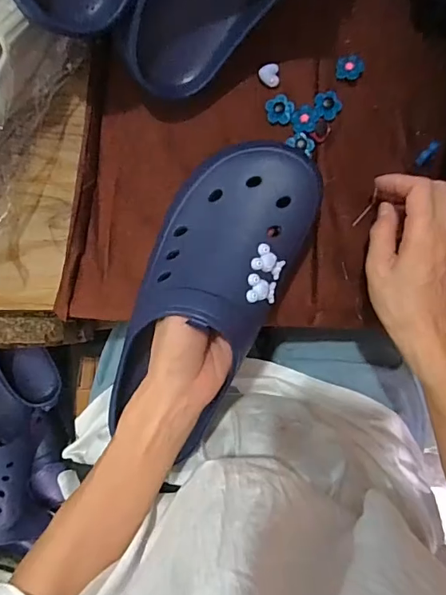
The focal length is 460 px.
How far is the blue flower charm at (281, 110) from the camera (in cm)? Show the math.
Edge pixels: (281, 94), (281, 125)
Physical size ≈ 2.8 cm
Apparent size = 125 - 94 = 31 px
Distance = focal length * physical size / apparent size = 460 * 2.8 / 31 = 41.5 cm
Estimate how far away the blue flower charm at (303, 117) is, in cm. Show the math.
Edge pixels: (307, 104), (307, 133)
Physical size ≈ 2.6 cm
Apparent size = 133 - 104 = 29 px
Distance = focal length * physical size / apparent size = 460 * 2.6 / 29 = 41.2 cm
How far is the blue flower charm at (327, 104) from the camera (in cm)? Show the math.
Edge pixels: (329, 90), (329, 122)
Physical size ≈ 2.8 cm
Apparent size = 122 - 90 = 32 px
Distance = focal length * physical size / apparent size = 460 * 2.8 / 32 = 40.2 cm
